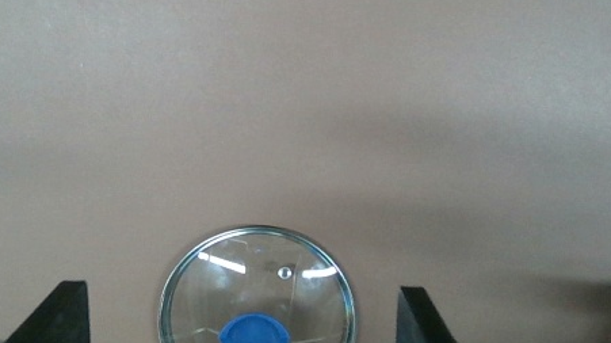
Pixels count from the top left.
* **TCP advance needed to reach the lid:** 23.6 centimetres
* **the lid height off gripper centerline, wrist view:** 11.7 centimetres down
